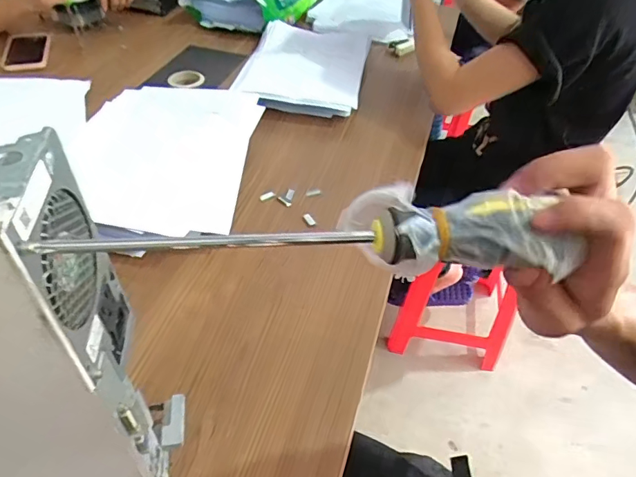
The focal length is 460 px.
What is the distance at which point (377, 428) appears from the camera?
1.135 m

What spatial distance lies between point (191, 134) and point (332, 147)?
9.43 inches

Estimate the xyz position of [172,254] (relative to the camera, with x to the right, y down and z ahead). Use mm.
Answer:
(-184, 21, 597)

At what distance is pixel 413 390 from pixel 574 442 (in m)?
0.431

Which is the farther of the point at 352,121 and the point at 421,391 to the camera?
the point at 421,391

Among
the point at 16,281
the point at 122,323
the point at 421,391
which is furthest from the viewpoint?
the point at 421,391

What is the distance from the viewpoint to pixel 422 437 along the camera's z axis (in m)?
1.147

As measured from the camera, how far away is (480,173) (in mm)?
1015

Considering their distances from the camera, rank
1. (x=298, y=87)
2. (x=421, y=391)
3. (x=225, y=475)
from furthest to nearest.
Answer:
(x=421, y=391) → (x=298, y=87) → (x=225, y=475)

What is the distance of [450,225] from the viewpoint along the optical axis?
216mm

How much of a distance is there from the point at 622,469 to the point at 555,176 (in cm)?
125.4

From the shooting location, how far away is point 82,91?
2.710ft

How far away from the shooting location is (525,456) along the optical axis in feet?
3.726

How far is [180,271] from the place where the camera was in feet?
1.918

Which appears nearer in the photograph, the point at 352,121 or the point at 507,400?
the point at 352,121

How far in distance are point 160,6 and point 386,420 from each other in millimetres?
1099

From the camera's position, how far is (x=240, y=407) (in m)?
0.471

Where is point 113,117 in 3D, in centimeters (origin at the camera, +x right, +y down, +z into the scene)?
(-33.7, -20.1, 78.2)

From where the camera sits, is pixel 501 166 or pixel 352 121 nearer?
pixel 352 121

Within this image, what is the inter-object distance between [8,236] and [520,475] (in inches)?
49.17

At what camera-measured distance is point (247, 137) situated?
70.1 cm

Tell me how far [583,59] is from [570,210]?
0.715 meters

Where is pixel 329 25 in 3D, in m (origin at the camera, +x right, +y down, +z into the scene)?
(0.028, -0.499, 1.088)
